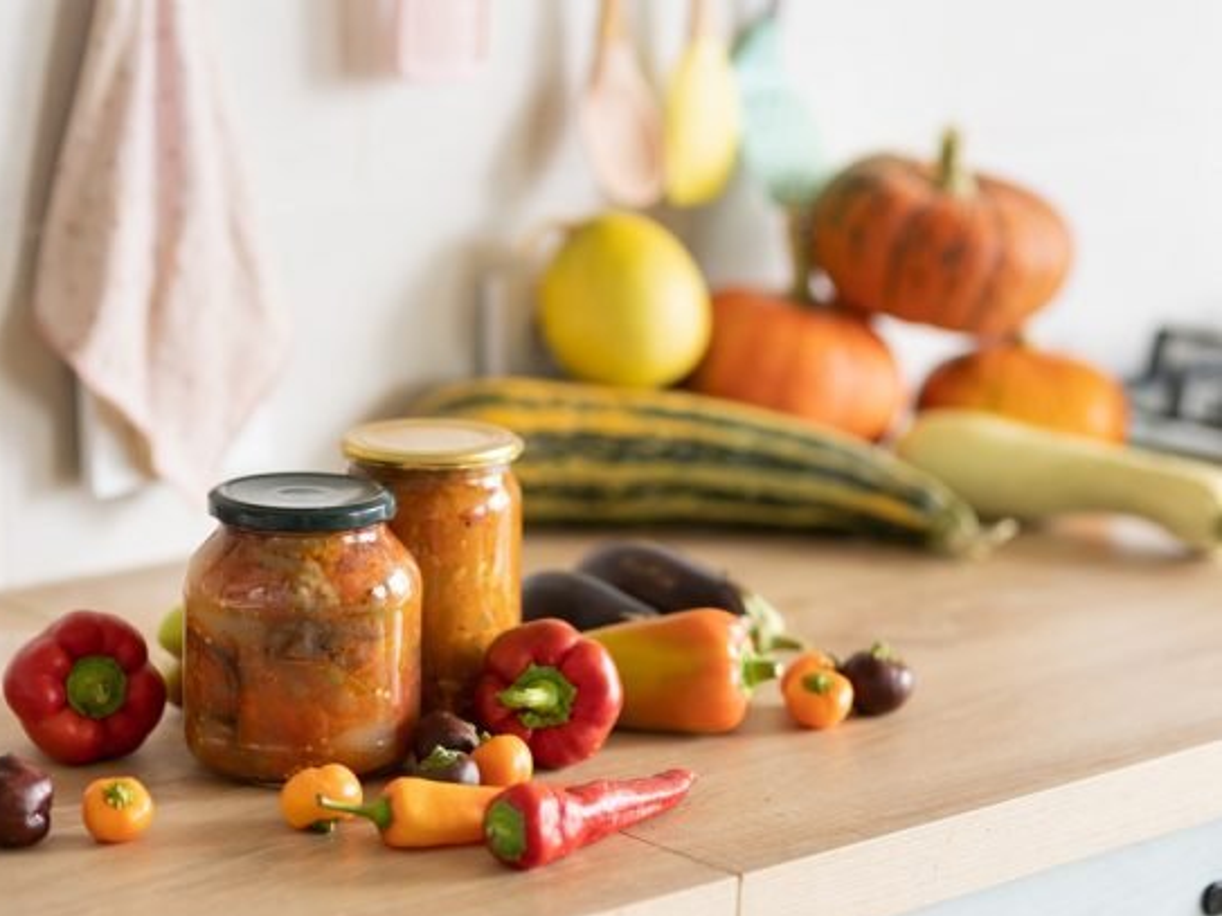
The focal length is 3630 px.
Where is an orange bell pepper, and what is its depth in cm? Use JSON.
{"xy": [685, 669], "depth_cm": 177.7}
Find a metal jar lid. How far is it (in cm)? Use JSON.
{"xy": [300, 503], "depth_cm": 166.3}
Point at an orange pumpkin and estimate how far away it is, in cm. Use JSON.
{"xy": [939, 244], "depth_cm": 227.0}
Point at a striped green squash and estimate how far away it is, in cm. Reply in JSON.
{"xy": [703, 464], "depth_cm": 218.9}
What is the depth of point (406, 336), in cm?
219.9
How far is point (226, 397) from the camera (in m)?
2.058
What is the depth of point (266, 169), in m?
2.096
